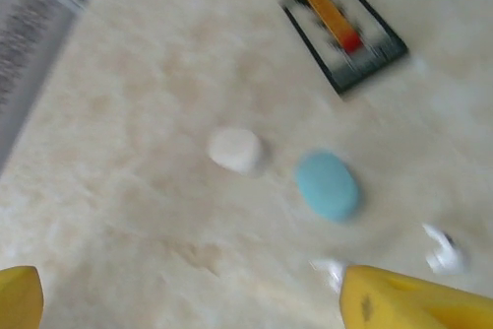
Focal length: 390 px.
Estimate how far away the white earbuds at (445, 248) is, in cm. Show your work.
Physical size ≈ 2.8 cm
Edge pixels: (444, 231), (447, 273)
Apparent size = √((447 - 444)² + (273 - 231)²) = 42 px
Depth = focal length · physical size / apparent size = 390 · 2.8 / 42 = 26.0 cm
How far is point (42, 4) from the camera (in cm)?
81.5
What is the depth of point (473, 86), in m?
0.29
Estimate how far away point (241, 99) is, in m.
0.43
